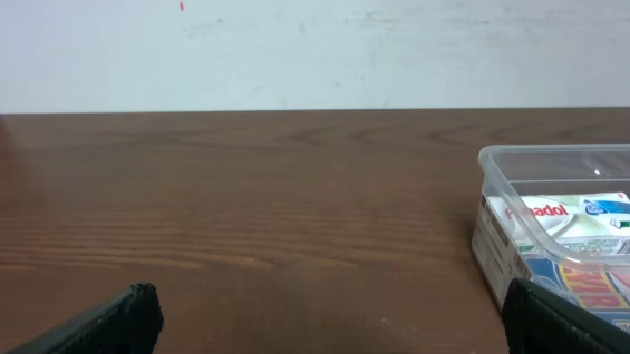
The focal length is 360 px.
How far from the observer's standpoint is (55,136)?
0.560 metres

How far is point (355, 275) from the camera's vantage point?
0.315 metres

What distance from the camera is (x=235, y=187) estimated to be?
43.1cm

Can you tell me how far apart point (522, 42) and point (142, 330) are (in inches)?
24.98

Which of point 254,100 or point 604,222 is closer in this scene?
point 604,222

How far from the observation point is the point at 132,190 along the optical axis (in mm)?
431

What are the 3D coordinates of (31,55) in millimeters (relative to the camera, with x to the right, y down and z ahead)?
(-440, -190, 564)

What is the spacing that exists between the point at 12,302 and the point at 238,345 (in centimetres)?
19.7

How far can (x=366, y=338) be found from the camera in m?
0.264

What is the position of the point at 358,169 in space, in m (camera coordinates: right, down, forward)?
(0.055, -0.009, 0.457)

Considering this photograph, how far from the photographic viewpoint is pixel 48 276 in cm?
32.4

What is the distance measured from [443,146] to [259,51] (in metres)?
0.310

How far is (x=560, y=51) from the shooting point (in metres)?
0.554

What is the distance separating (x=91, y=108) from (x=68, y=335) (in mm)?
655

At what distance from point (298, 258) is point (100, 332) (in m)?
0.265

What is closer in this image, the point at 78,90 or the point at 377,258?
the point at 377,258

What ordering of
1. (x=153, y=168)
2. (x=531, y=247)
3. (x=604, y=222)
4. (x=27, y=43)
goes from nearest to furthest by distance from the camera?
1. (x=531, y=247)
2. (x=604, y=222)
3. (x=153, y=168)
4. (x=27, y=43)

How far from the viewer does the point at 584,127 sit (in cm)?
53.9

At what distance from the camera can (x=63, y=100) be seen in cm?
60.5

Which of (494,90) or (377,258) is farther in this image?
(494,90)

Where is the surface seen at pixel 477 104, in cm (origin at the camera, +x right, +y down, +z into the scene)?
(27.6, -12.4, 60.2)

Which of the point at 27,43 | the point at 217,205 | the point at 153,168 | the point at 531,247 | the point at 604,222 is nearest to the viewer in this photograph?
the point at 531,247

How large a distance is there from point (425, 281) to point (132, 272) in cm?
25.7
